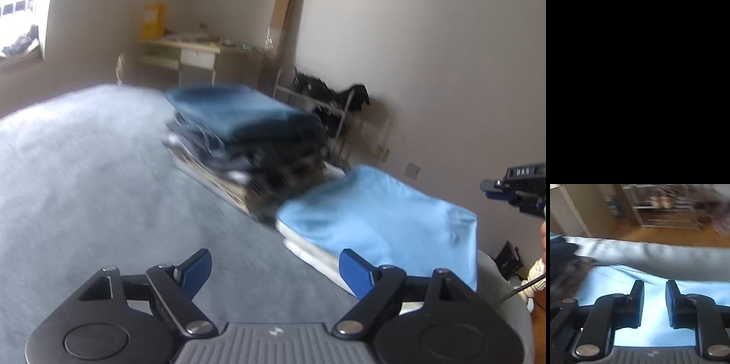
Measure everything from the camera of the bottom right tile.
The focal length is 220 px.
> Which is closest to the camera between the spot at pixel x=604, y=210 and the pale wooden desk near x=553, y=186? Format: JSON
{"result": "pale wooden desk near x=553, y=186"}
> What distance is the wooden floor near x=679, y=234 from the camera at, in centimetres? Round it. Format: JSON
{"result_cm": 143}
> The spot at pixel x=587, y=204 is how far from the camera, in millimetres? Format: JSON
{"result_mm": 1503}
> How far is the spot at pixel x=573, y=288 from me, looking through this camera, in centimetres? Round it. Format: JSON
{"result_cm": 44}
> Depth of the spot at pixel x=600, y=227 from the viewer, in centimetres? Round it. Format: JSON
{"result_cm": 164}
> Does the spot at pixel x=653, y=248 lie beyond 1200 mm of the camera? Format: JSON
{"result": false}
